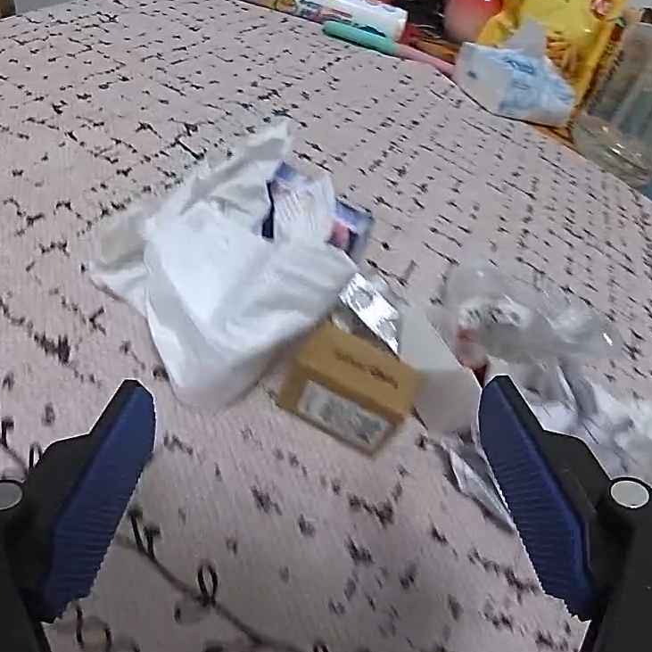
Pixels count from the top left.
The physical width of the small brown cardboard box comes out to 4.5 centimetres.
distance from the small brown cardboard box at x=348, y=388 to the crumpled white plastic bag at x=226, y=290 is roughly 5.6 centimetres
